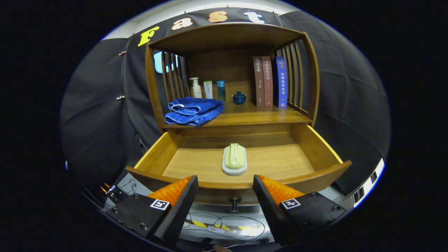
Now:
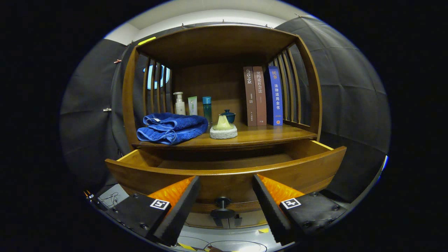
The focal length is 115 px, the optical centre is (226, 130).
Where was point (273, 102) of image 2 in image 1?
[279, 87]
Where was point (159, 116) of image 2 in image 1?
[182, 101]
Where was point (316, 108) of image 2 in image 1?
[313, 99]
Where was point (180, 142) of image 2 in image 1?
[204, 123]
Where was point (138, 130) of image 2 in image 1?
[166, 115]
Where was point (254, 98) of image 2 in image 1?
[262, 83]
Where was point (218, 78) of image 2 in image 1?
[229, 63]
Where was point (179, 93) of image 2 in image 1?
[195, 79]
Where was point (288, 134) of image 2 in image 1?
[290, 117]
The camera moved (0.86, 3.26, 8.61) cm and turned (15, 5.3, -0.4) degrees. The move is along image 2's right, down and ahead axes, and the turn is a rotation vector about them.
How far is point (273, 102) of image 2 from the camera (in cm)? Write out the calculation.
Same point in image 1: (279, 87)
Lens distortion: too large to triangulate
Depth by eye ~ 38.0 cm
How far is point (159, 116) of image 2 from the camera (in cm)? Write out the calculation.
Same point in image 1: (182, 101)
Lens distortion: too large to triangulate
Depth by eye ~ 33.9 cm
